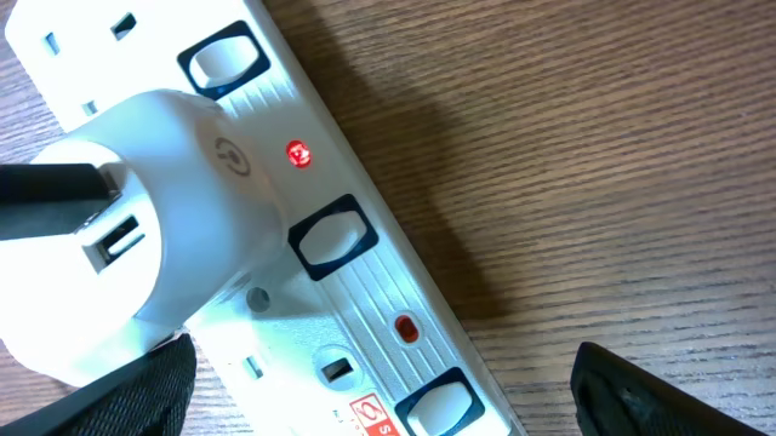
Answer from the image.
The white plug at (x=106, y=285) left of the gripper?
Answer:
Yes.
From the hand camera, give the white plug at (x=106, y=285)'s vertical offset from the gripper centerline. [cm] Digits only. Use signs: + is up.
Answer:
2.9
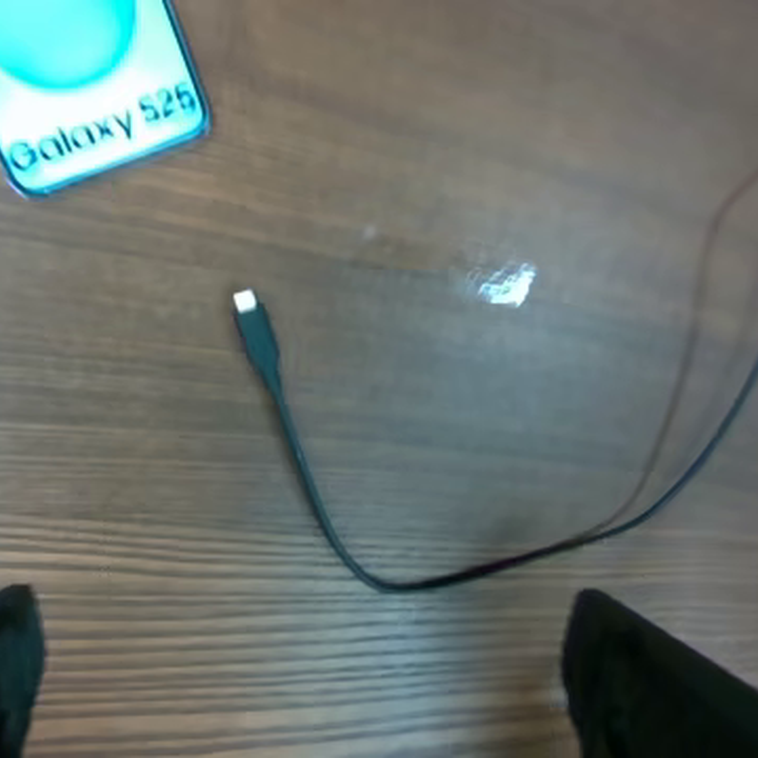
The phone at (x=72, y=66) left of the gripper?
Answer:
Yes.
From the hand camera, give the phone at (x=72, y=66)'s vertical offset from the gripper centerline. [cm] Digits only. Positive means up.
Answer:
6.7
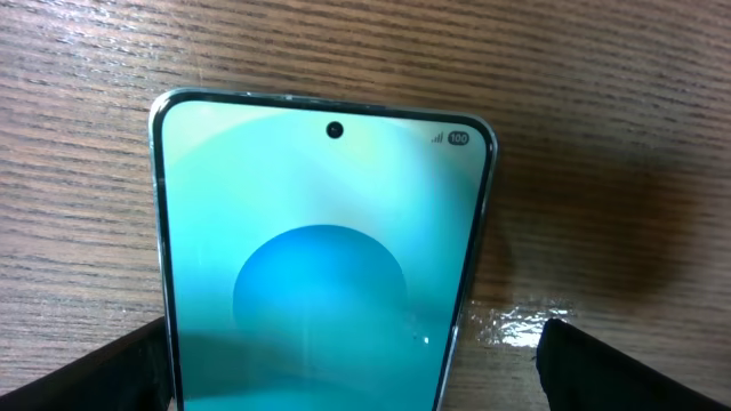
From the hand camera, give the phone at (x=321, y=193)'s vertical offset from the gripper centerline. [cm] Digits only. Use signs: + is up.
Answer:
3.9
